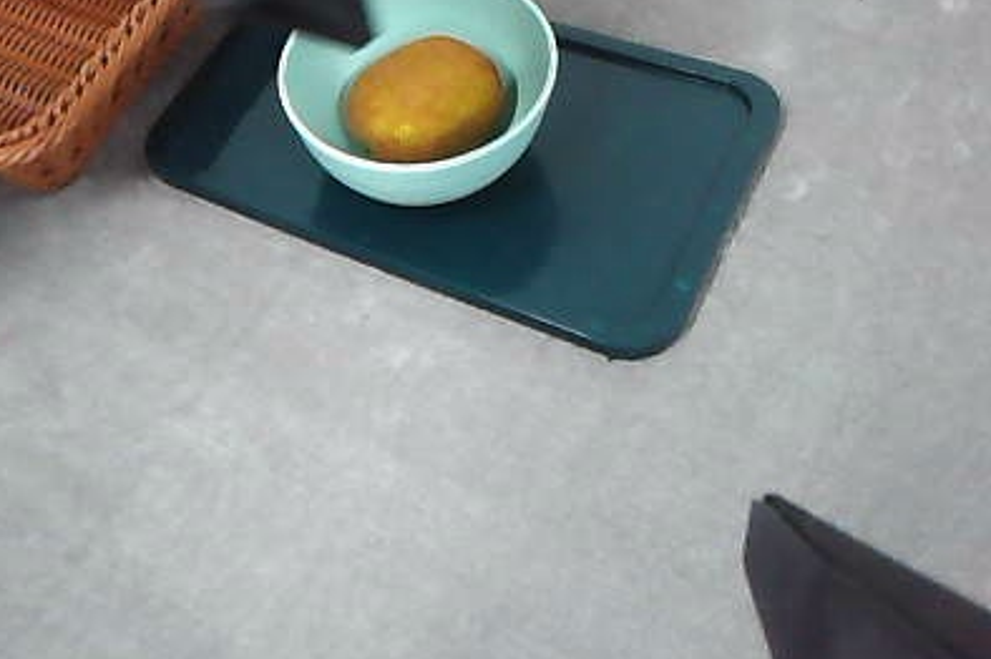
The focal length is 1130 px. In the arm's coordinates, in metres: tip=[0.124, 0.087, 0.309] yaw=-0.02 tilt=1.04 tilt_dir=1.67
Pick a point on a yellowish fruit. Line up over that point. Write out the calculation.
Yellowish fruit: pixel (428, 99)
Spot straight below the gripper: below the image
Gap right in the image: about -0.001 m
Gap up in the image: about 0.303 m
Image right, in the arm's axes = (cos(yaw), sin(yaw)) = (cos(-0.02), sin(-0.02)) = (1.000, -0.020)
Image up, in the arm's axes = (-sin(yaw), cos(yaw)) = (0.020, 1.000)
Move = gap right * image right + gap up * image up = -0.001 * (1.000, -0.020) + 0.303 * (0.020, 1.000) = (0.005, 0.303) m
New position = tip + move = (0.124, 0.087) + (0.005, 0.303) = (0.129, 0.390) m
Distance to move = sqrt(0.005^2 + 0.303^2) = 0.303 m
Lined up already (within 0.02 m)? 0.303 >= 0.02, so no
